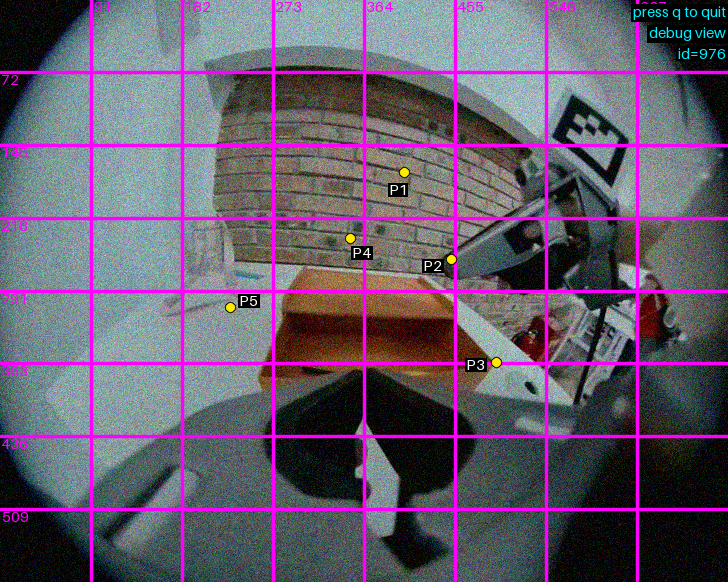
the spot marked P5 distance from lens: 28.5 cm
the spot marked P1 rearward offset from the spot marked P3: 26.8 cm
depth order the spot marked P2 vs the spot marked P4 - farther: the spot marked P4
